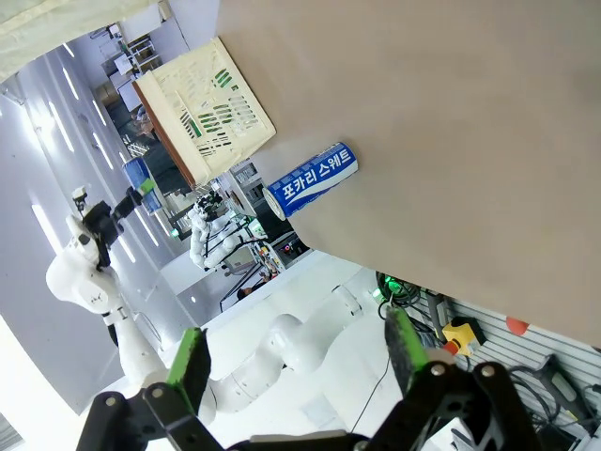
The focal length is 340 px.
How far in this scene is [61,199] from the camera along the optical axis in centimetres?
385.5

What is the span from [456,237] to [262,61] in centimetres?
43.2

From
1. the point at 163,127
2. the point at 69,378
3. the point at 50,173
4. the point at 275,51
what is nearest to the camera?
the point at 275,51

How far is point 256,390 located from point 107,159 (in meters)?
6.558

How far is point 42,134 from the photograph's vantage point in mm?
4013

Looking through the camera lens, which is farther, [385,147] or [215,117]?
[215,117]

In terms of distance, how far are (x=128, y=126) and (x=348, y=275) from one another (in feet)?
19.726

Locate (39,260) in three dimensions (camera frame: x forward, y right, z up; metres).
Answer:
(2.544, -2.497, -0.277)

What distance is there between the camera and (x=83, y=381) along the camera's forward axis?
2112 millimetres

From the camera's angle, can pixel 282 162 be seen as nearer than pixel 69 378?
Yes

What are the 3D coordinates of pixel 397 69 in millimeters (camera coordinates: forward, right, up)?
(292, 94, 157)

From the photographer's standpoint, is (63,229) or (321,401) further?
(63,229)

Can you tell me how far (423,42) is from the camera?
24.3 centimetres

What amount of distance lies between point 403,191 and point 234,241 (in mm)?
3026

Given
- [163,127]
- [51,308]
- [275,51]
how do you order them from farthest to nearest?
[51,308] → [163,127] → [275,51]

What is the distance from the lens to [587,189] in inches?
7.03

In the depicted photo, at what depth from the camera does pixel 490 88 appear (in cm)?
21.3

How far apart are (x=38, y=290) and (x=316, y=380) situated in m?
2.421

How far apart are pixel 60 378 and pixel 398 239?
101.19 inches

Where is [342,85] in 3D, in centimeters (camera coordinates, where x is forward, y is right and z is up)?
(39.0, 5.2, 18.1)

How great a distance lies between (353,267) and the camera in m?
2.085

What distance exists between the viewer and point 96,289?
2.128 ft

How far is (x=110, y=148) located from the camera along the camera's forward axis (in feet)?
19.610
